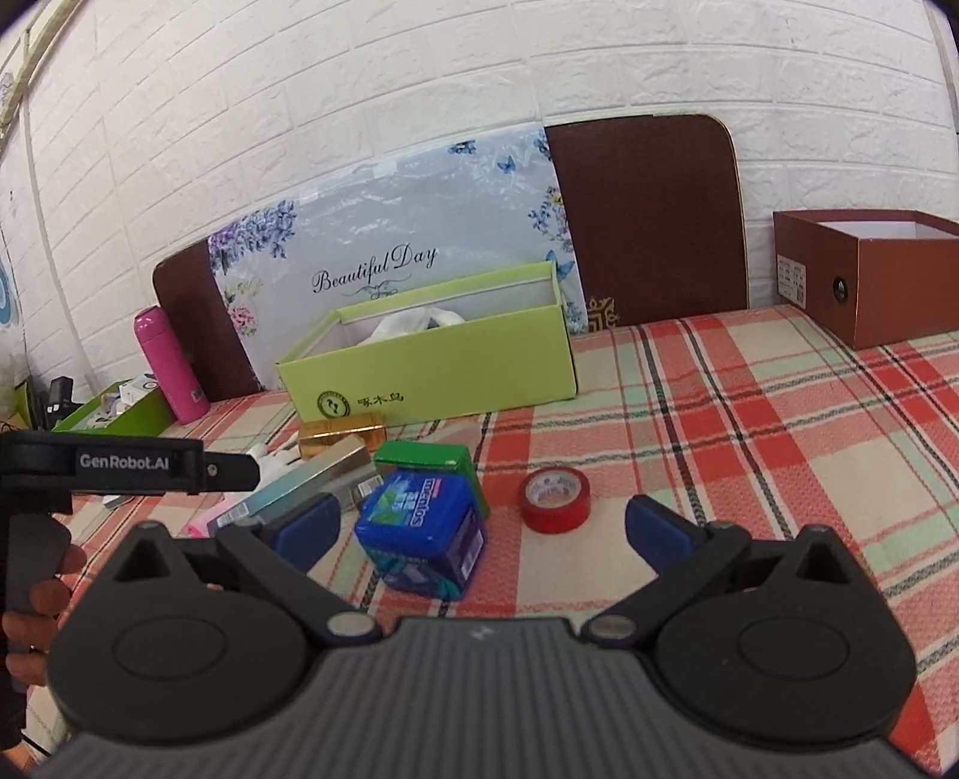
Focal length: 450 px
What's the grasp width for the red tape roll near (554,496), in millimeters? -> 44 millimeters
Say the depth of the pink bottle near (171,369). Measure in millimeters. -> 580 millimeters
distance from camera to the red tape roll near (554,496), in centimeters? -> 27.2 centimeters
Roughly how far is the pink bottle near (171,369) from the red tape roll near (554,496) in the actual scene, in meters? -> 0.625 meters
